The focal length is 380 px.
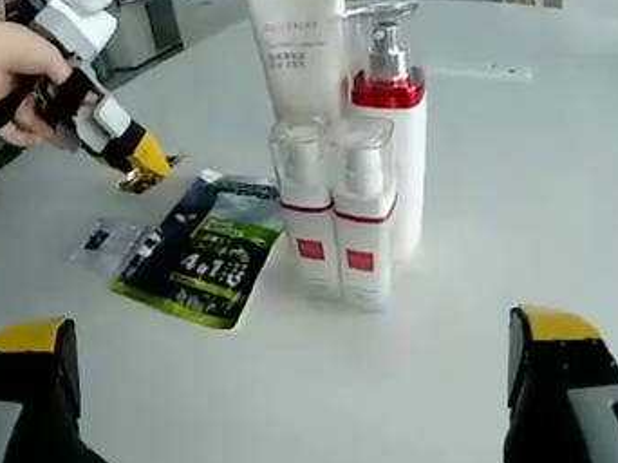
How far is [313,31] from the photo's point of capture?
180mm

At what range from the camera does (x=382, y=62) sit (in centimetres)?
17.7

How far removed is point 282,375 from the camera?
0.21 metres

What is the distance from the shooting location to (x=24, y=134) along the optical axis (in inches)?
9.85

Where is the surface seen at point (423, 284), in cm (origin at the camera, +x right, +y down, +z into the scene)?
(7.5, 3.7, 24.4)

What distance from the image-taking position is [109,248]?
0.31 metres

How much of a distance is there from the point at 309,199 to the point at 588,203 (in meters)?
0.25

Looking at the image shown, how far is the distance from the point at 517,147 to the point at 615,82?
301 mm

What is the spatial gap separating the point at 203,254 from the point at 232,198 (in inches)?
2.74

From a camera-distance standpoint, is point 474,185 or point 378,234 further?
point 474,185

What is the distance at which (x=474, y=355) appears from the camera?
20.0 cm

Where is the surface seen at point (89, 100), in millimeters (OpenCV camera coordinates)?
(-170, -94, 245)

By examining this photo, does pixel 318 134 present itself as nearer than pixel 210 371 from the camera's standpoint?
Yes

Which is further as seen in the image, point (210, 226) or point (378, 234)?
point (210, 226)

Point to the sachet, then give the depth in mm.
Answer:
(199,246), 290 mm

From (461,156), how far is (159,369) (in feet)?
1.02

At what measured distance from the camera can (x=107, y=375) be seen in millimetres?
215

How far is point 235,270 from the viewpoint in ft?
0.89
